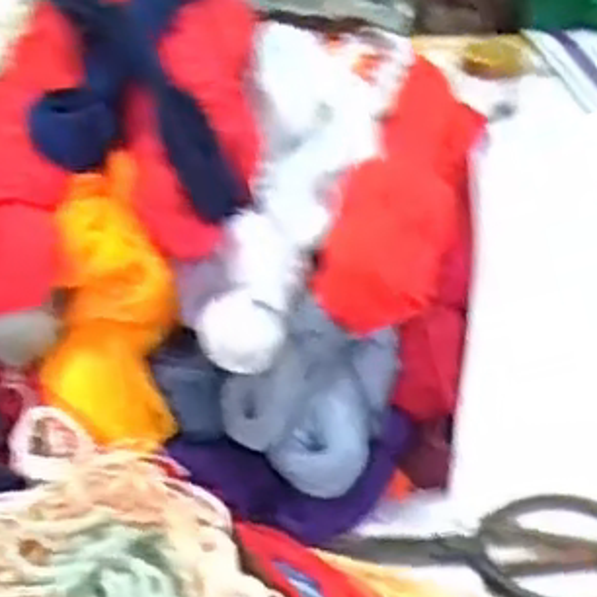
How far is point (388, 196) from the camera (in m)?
0.717
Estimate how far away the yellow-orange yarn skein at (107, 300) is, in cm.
64.3
